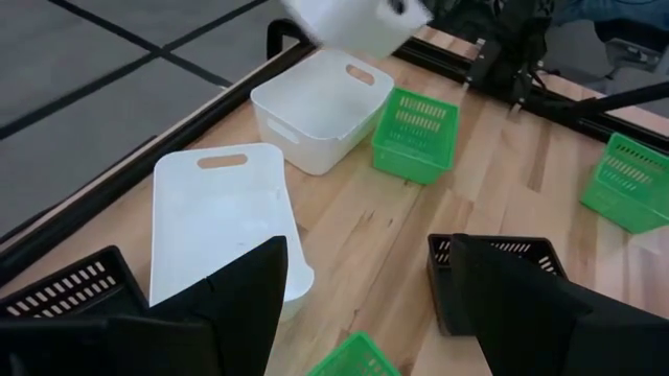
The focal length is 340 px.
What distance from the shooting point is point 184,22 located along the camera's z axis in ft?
7.279

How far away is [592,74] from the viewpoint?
2278 mm

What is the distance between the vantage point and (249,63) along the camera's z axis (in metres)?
2.044

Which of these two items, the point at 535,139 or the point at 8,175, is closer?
the point at 535,139

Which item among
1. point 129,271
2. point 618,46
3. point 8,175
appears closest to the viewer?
point 129,271

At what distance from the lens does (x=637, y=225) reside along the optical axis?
500 mm

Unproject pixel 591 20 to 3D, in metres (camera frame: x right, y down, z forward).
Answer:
(1.570, -1.061, 2.074)

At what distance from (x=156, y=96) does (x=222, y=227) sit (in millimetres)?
1648

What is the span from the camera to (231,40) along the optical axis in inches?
85.47

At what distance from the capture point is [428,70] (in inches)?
27.97

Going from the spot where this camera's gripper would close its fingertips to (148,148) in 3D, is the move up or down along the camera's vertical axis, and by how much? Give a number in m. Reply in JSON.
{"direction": "up", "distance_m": 0.077}

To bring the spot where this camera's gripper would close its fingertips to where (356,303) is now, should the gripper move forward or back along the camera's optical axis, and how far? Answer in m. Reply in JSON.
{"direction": "forward", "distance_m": 0.274}

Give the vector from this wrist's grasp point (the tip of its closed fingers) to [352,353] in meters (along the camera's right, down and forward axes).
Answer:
(0.004, 0.131, 0.202)

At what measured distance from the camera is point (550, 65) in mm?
2441

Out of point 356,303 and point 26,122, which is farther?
point 26,122

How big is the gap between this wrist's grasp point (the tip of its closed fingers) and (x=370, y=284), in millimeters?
307

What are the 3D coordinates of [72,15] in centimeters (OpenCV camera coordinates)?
(-165.0, -109.9, 208.5)

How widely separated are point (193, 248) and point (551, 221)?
1.639 ft

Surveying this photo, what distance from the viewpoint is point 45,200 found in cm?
131.0

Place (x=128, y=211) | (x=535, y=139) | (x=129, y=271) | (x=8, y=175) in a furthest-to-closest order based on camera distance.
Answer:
(x=8, y=175)
(x=535, y=139)
(x=128, y=211)
(x=129, y=271)

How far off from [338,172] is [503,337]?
0.431 meters

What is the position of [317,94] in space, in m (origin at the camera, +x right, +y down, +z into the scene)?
(-0.034, -0.162, 0.565)

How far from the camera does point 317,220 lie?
0.445 m

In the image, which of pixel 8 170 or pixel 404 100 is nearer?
pixel 404 100

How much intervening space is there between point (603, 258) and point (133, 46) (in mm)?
2386

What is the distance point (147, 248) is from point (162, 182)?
0.085m

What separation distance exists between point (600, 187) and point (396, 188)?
0.308 meters
